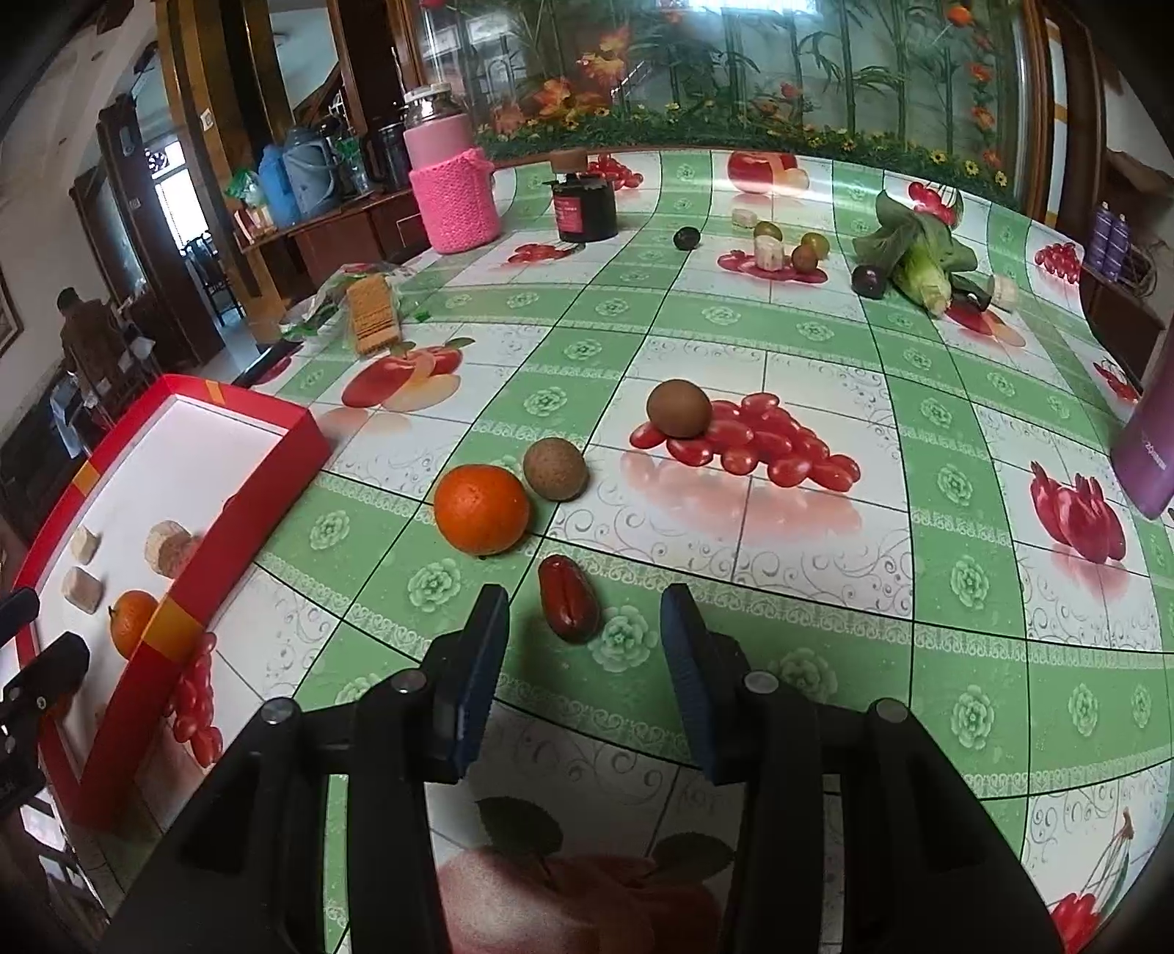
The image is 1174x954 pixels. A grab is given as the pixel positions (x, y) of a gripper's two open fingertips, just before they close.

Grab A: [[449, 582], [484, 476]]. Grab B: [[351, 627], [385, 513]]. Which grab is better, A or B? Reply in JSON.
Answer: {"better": "A", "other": "misses"}

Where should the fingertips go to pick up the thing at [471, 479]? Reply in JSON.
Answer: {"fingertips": [[484, 613], [489, 457]]}

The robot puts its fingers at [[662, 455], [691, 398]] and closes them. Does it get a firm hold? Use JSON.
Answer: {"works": true}

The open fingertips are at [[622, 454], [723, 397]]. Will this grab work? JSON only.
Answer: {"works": true}

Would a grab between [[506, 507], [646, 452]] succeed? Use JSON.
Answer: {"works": false, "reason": "blocked"}

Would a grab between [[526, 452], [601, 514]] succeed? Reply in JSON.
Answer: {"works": true}

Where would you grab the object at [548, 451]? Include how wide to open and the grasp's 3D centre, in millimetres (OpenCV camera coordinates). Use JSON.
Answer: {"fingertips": [[518, 445], [610, 528]], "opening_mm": 58, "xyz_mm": [-8, -1, 170]}

